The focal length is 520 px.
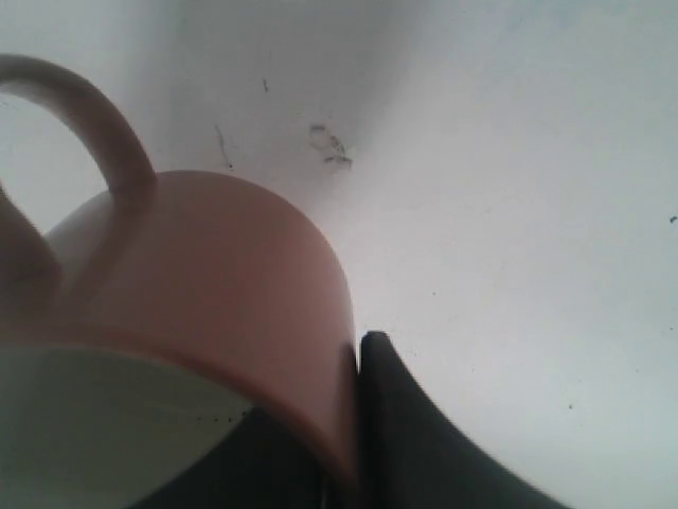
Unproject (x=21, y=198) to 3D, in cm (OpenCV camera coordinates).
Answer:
(-10.1, -1.0, 16.9)

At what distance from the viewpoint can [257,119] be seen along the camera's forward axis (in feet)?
0.57

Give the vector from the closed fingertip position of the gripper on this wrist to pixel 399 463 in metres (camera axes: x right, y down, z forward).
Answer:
(0.006, -0.002, -0.051)

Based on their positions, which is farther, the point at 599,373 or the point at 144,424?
the point at 599,373

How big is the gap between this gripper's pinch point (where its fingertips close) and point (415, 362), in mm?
88

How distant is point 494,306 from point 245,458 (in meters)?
0.15

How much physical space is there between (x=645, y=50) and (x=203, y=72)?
0.511 feet

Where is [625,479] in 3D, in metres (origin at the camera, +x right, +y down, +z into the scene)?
(0.125, 0.108, 0.229)

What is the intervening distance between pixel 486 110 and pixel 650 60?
6.4cm

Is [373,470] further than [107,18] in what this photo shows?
No

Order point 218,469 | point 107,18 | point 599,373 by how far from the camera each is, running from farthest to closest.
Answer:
point 599,373 → point 107,18 → point 218,469

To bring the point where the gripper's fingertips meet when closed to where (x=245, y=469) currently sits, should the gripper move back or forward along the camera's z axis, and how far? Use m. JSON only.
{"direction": "back", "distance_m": 0.053}

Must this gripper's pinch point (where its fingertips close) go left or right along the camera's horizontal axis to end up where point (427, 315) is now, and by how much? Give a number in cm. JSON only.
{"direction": "right", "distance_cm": 3.2}

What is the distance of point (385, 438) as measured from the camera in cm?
7.5

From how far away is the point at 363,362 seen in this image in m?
0.10

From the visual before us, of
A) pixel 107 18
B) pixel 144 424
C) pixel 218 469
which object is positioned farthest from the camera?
pixel 107 18

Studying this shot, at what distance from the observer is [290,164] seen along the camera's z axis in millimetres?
179

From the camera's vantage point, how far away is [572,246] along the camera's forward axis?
20.1 cm

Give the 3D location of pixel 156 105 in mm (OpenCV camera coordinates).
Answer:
(-59, -40, 169)

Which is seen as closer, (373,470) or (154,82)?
(373,470)

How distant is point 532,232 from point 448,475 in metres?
0.15

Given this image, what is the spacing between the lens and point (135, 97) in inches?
6.60

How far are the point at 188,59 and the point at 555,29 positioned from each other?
0.411 ft

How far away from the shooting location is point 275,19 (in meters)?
0.17

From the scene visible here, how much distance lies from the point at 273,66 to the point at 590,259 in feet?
0.46

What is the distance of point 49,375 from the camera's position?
0.13 meters

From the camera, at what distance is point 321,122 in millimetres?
177
